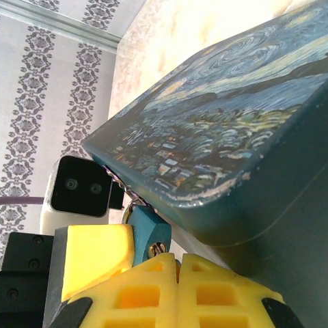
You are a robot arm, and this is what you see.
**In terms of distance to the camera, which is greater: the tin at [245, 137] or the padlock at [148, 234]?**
The padlock

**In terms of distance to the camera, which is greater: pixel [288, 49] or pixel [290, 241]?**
Pixel [288, 49]

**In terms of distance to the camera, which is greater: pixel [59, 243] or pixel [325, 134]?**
Pixel [59, 243]

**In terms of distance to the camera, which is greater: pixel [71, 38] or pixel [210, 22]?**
Pixel [71, 38]

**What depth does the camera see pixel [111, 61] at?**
Roughly 84.7 cm

